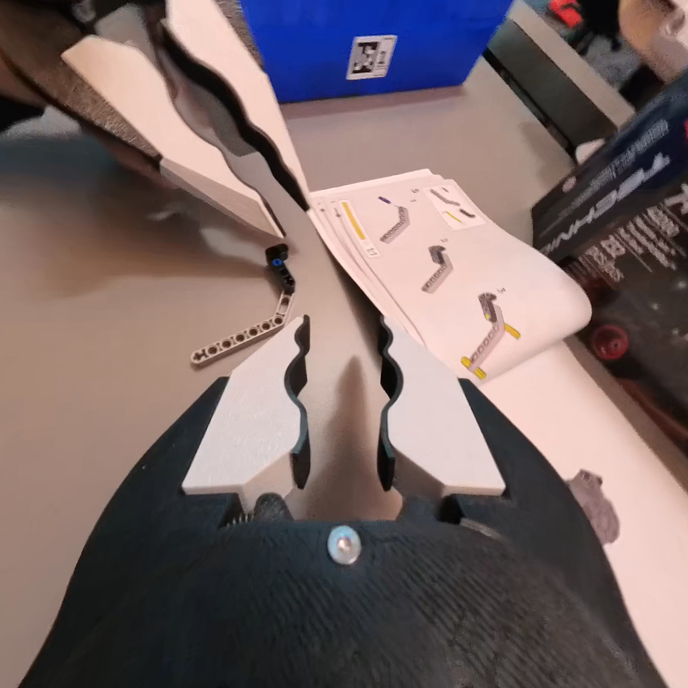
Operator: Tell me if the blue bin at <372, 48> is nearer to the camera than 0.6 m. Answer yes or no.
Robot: Yes
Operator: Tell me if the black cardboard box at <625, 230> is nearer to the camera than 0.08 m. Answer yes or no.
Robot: No
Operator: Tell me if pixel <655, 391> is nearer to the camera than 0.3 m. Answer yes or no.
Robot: Yes
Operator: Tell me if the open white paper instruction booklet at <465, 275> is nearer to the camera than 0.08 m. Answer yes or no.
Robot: No
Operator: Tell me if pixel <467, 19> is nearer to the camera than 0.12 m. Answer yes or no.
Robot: No
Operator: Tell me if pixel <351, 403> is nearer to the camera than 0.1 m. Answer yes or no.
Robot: No
